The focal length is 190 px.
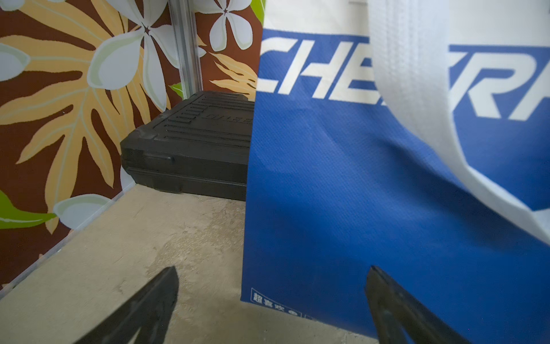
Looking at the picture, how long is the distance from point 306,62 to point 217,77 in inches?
17.31

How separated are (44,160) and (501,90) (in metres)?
0.409

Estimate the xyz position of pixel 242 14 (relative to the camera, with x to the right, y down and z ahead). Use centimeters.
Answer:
(-6.4, -30.4, 40.6)

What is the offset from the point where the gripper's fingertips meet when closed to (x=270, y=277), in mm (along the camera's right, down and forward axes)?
(-2, 23, 46)

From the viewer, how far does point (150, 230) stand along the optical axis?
0.241 metres

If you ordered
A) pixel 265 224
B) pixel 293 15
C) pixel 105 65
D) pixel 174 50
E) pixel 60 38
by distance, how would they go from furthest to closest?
pixel 174 50 → pixel 105 65 → pixel 60 38 → pixel 265 224 → pixel 293 15

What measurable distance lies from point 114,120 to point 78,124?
0.053m

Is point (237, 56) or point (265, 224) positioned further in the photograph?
point (237, 56)

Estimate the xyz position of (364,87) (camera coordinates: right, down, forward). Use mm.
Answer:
(47, -39, 100)

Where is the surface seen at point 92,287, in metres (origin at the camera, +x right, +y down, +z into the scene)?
(-0.176, 0.108, 0.188)

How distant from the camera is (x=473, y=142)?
0.304ft

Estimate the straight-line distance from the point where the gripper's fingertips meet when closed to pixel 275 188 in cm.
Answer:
4.7

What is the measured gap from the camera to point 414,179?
101 millimetres

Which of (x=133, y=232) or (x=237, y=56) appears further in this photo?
(x=237, y=56)

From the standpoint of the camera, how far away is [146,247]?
224 millimetres

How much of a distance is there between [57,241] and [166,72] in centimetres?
32.9

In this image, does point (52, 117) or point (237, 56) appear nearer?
point (52, 117)

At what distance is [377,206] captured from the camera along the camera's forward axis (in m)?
0.108

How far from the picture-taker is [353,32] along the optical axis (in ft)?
0.317

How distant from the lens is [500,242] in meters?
0.096

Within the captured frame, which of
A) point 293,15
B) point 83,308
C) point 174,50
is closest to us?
point 293,15

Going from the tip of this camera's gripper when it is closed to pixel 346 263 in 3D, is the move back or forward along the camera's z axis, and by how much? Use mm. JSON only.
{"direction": "forward", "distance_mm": 23}

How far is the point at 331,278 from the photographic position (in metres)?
0.124

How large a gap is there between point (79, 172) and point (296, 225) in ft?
1.078

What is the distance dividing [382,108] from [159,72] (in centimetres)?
43.9

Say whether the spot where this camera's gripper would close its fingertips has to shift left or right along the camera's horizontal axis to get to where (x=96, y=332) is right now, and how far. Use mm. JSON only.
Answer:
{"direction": "left", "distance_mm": 54}

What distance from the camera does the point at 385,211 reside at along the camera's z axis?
0.107m
